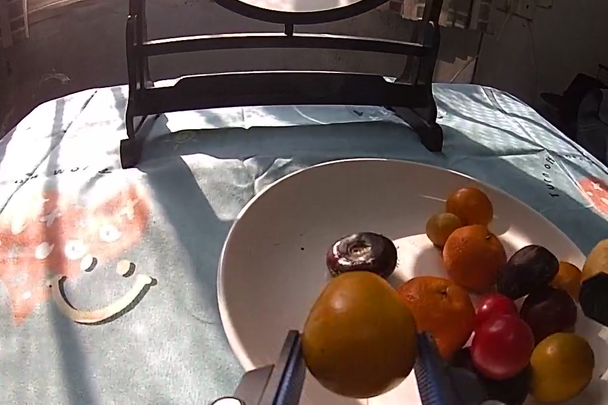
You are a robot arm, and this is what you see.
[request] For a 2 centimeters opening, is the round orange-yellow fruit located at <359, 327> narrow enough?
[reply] no
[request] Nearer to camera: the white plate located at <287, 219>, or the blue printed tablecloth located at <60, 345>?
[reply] blue printed tablecloth
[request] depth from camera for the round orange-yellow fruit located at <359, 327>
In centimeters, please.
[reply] 11
